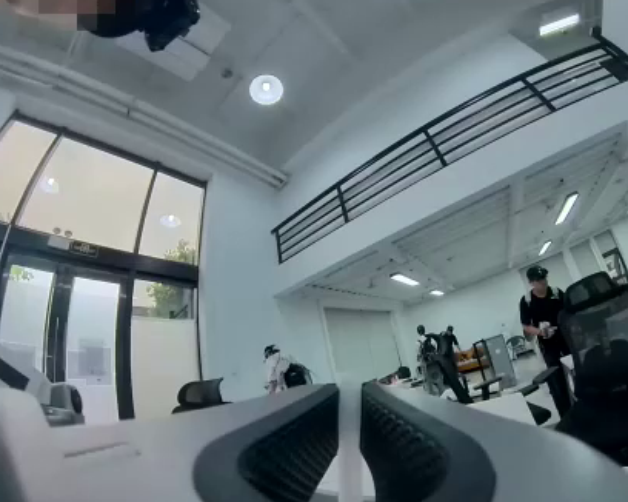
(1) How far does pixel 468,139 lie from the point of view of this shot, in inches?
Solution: 90.1 in
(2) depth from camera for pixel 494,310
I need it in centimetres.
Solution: 461.6 cm
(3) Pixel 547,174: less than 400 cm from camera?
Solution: Yes
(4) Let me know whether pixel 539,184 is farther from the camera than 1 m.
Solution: Yes
